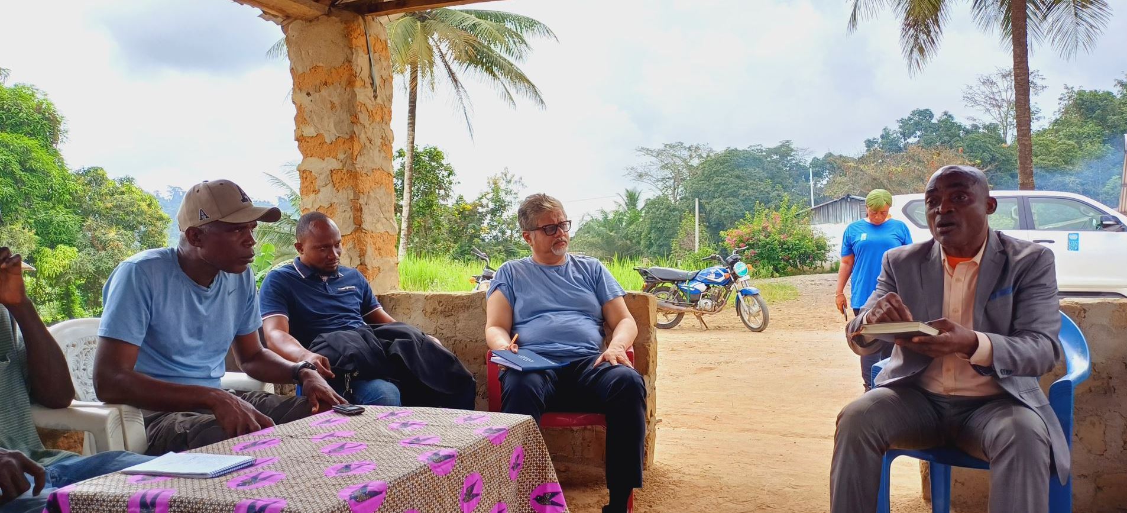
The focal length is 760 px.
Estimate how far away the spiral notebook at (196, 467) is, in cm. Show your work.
Edges: (134, 465), (252, 465)
Actual size ≈ 22.8 cm
Size in the image = 252 − 134 = 118 px
Distance = focal length × actual size / size in the image = 760 × 22.8 / 118 = 146.8 cm
